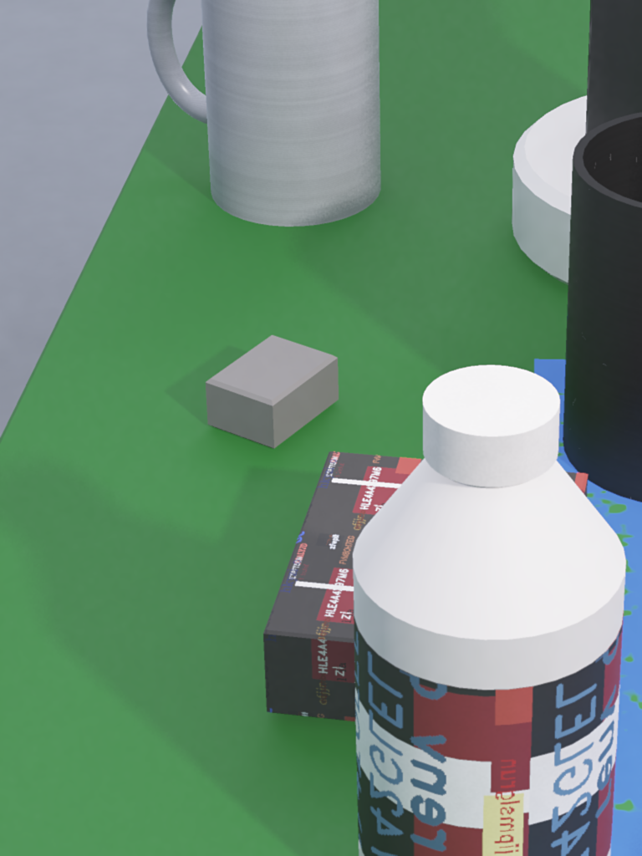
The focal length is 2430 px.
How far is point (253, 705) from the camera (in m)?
0.668
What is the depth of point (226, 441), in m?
0.784
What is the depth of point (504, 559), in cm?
52.9
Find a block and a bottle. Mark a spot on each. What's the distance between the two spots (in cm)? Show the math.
Block: pixel (272, 391), depth ≈ 77.5 cm
Bottle: pixel (487, 638), depth ≈ 52.9 cm
Gap in the image plane ≈ 7.7 cm
Depth gap = 77.5 − 52.9 = 24.6 cm
Straight-line distance = √(gap in the image plane² + depth gap²) = √(7.7² + 24.6²) = 25.8 cm
